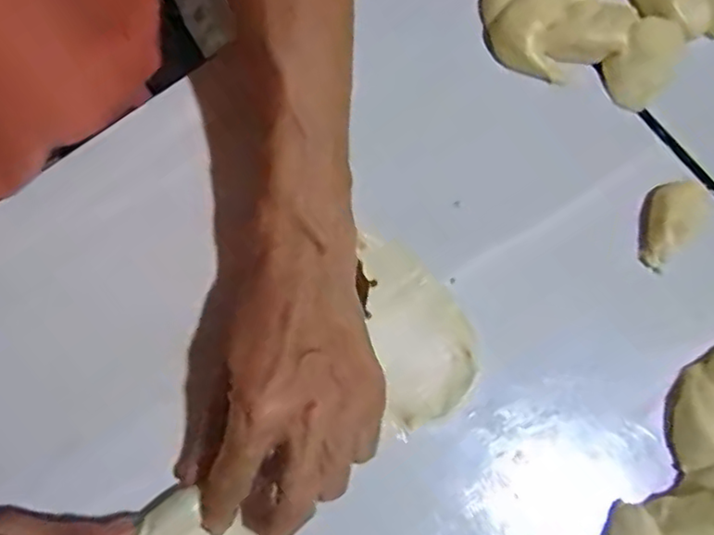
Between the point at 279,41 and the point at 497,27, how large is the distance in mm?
174

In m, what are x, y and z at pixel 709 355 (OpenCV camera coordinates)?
(0.197, 0.050, 0.371)

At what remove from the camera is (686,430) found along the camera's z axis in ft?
1.18

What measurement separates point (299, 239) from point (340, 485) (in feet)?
0.39

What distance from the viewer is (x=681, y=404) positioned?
0.37 metres

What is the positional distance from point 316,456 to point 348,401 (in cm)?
2.9

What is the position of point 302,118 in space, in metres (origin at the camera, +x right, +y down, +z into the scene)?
(-0.027, -0.071, 0.302)

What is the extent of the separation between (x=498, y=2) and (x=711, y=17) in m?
0.14

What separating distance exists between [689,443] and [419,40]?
0.32m

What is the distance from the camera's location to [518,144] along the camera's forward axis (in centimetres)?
46.4

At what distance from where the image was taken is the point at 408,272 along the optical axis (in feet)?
1.21

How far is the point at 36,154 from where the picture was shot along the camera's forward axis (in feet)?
1.12

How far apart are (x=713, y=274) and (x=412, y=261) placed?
18.0cm

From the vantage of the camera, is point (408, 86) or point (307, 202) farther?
point (408, 86)

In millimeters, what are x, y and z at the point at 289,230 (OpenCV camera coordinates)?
(-34, -17, 305)

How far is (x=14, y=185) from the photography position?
35.0cm

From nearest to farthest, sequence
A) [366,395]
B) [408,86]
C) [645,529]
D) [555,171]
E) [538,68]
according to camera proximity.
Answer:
[366,395], [645,529], [538,68], [555,171], [408,86]

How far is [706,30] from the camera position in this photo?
16.78 inches

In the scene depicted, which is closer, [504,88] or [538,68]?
[538,68]

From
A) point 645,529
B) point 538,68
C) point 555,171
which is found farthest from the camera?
point 555,171

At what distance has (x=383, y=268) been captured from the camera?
0.37 meters

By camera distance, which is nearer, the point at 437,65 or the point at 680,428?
the point at 680,428

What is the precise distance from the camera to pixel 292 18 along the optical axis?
0.29 metres
